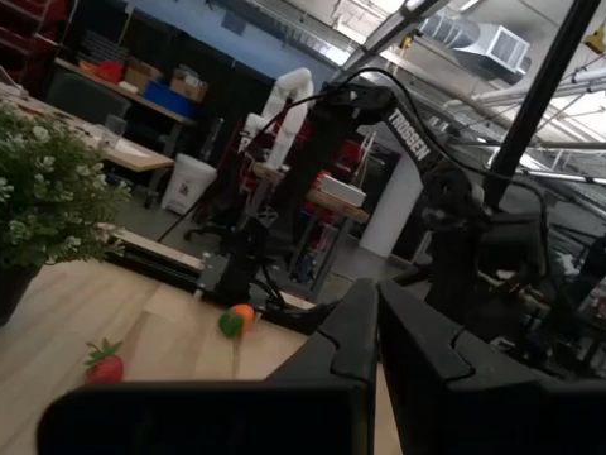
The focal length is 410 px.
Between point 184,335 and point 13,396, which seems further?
point 184,335

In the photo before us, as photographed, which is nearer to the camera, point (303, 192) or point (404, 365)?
point (404, 365)

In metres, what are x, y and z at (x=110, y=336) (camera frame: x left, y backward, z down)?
(0.229, -0.508, 0.131)

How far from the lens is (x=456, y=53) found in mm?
3779

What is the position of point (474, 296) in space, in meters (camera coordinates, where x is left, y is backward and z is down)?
(-0.205, -0.471, 0.082)

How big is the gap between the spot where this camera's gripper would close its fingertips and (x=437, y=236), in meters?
0.425

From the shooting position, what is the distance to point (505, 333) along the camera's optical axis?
444mm

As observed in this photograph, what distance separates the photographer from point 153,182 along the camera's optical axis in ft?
14.174

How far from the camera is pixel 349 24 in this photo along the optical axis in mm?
4365

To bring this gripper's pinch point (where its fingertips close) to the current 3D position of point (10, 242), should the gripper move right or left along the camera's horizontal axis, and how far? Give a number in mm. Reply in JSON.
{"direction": "left", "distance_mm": 262}

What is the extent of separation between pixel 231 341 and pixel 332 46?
4.724 m

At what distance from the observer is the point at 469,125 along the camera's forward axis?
5.106 meters

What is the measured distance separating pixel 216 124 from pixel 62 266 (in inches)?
157.45

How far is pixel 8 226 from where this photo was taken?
361mm

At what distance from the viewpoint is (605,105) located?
3.875 m

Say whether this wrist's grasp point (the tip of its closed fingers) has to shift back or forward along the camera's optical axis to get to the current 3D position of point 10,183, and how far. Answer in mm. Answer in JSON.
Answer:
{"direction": "forward", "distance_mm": 257}

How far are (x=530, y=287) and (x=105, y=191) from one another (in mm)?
468

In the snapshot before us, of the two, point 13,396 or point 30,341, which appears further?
point 30,341

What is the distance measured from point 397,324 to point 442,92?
17.410ft

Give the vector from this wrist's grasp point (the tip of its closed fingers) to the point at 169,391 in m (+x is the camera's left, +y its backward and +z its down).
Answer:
(0.032, 0.070, -0.005)

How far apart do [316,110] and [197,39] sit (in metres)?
4.447

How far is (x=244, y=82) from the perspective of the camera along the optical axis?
4.529 m

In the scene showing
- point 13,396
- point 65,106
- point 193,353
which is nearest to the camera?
point 13,396

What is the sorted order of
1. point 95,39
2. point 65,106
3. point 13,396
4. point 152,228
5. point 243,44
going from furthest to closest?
point 243,44 → point 95,39 → point 152,228 → point 65,106 → point 13,396

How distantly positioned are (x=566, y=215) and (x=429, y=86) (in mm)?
2390

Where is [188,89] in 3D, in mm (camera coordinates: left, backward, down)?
(1172, -4364, -1435)

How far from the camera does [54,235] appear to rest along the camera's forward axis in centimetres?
38.1
